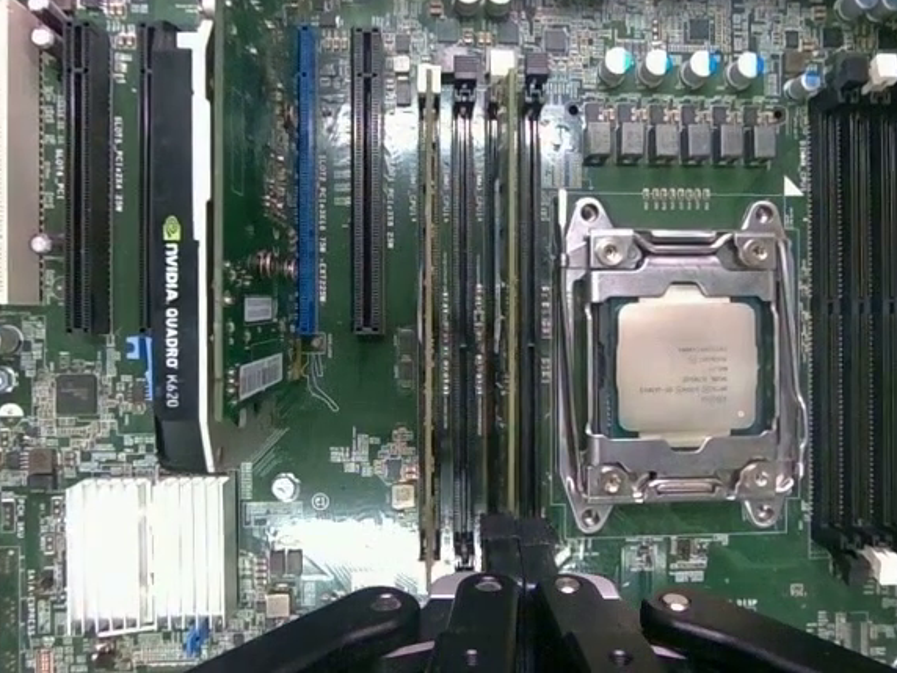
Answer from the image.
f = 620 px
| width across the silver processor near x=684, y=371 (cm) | 4.5 |
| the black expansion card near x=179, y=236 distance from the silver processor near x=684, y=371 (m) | 0.142 |
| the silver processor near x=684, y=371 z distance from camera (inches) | 7.4 |
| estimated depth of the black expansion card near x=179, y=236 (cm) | 11.8 |
